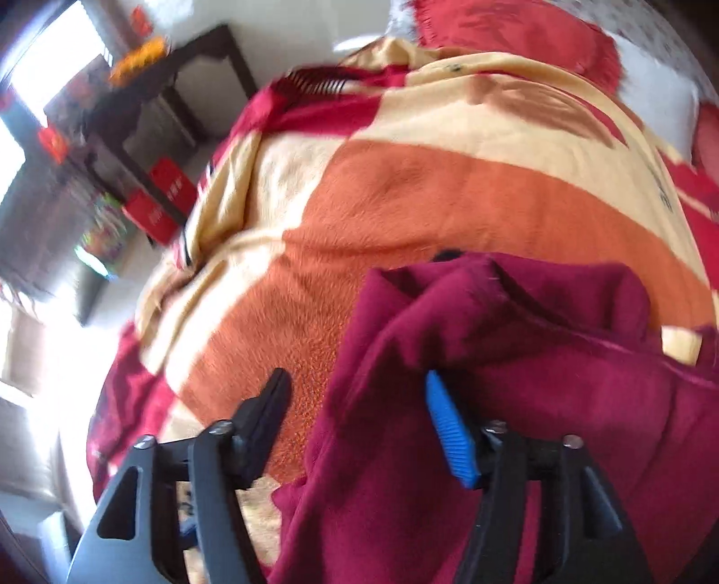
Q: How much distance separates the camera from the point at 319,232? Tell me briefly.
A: About 16.5 centimetres.
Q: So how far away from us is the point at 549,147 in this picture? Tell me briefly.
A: Its depth is about 13.3 centimetres.
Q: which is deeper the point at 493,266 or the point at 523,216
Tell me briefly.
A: Looks like the point at 523,216.
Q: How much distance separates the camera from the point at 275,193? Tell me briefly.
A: Close to 19.7 centimetres.
